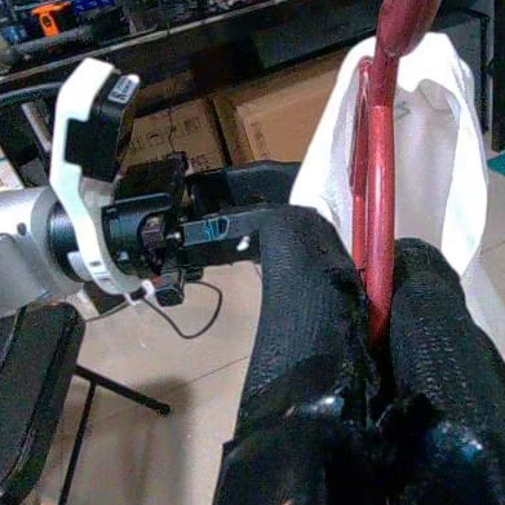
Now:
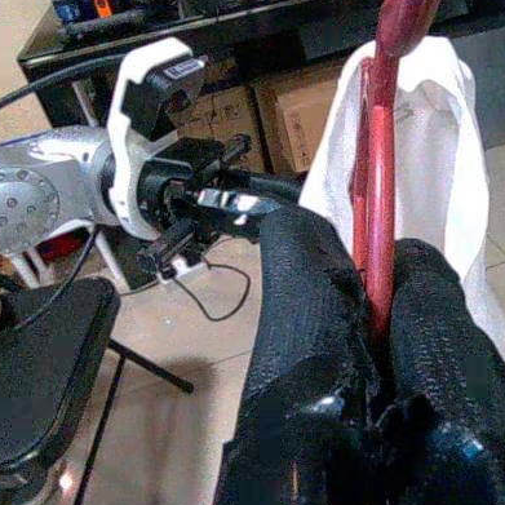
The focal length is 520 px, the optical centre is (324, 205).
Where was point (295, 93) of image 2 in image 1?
[253, 102]
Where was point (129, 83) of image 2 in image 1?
moved
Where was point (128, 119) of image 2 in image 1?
moved
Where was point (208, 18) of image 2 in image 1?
[159, 31]
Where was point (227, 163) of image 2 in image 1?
moved
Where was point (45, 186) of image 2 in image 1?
moved
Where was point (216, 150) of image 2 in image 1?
moved
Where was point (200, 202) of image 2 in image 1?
moved
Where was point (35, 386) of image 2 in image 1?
out of view
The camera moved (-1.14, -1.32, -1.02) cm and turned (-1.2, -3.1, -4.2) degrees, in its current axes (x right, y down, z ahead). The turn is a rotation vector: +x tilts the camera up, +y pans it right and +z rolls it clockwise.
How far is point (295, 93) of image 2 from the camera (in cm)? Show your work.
In image 1: (253, 102)
Lens distortion: small
Without the rotation = (253, 102) rotated by (1.2, 3.1, 4.2) degrees = (289, 87)
Shift in x = 289 - 295 = -6 px, too small to triangulate
Depth by eye ≈ 137.7 cm
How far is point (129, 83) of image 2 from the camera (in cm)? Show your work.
In image 1: it moved, so can't triangulate
Depth by eye ≈ 26.6 cm
